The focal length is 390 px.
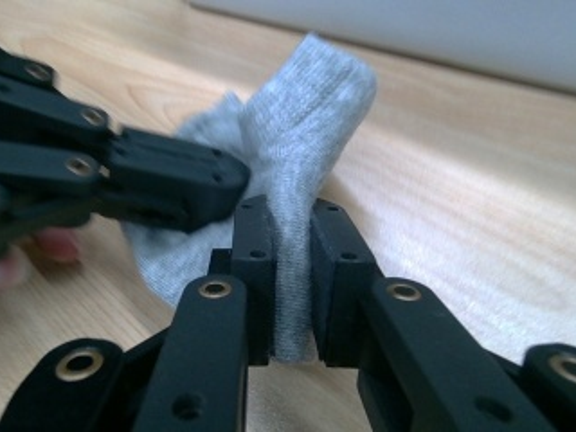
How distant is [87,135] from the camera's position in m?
0.094

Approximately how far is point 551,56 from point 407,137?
5.1 cm

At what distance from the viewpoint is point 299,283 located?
86 mm

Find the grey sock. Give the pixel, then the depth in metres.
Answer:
[297,146], 0.091 metres

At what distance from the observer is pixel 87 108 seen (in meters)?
0.098

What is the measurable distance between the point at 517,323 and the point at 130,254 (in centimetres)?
12.3

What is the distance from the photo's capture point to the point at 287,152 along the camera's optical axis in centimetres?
9.1

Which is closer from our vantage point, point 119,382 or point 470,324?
point 119,382

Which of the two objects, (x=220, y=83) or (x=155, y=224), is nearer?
(x=155, y=224)

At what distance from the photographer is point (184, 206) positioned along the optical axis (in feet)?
0.328

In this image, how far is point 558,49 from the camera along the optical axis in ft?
0.444

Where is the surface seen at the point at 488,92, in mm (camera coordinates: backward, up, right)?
(-155, 47, 76)

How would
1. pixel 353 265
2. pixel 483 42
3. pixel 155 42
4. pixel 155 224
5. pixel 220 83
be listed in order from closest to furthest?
pixel 353 265
pixel 155 224
pixel 483 42
pixel 220 83
pixel 155 42

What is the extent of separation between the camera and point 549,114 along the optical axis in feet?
0.475

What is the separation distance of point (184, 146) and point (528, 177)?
10.9cm

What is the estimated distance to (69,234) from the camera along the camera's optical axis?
13.7 cm

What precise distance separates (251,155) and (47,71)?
0.073 metres

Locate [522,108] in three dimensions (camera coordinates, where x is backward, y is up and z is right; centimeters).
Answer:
(-14.8, 3.9, 8.4)
